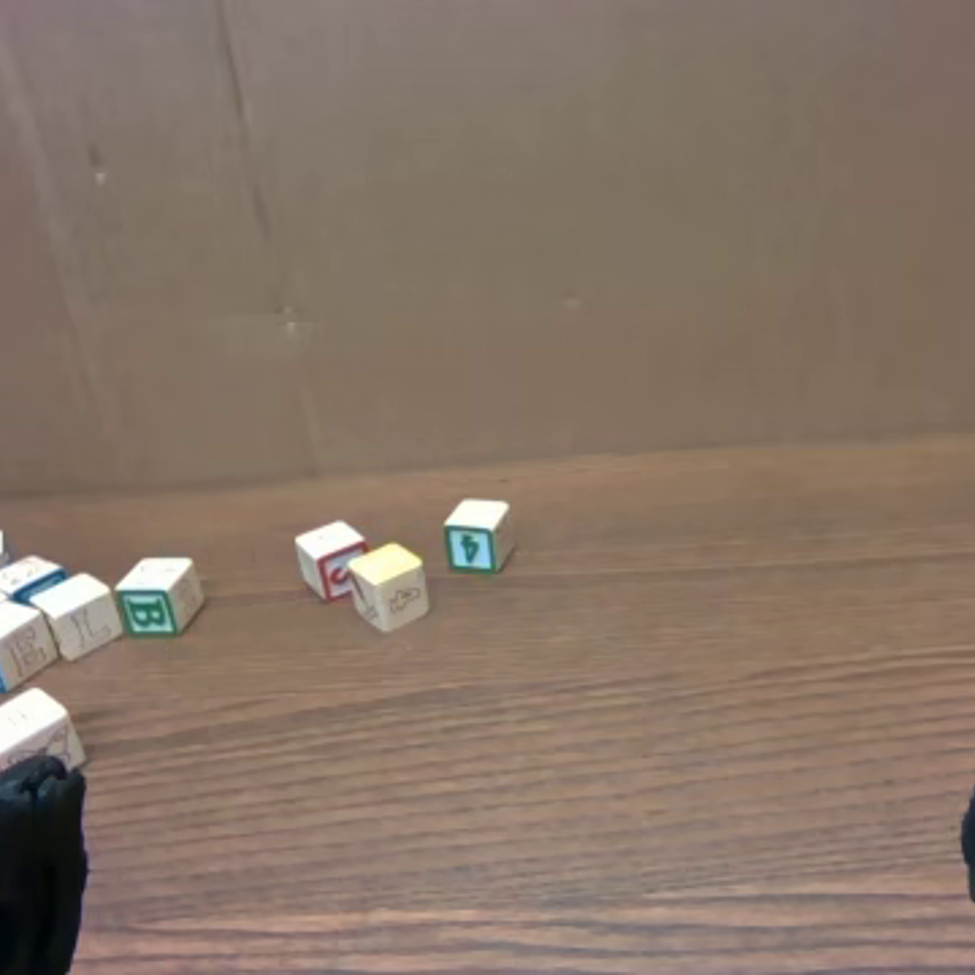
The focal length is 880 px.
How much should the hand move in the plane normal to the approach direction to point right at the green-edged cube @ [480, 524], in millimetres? left by 40 mm / down by 153 mm
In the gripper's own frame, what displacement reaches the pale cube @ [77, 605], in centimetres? left by 24.4 cm / down by 17.2 cm / forward by 30.9 cm
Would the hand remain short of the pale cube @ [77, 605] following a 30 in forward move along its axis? nope
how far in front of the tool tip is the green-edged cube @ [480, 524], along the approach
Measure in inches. 14.4 in
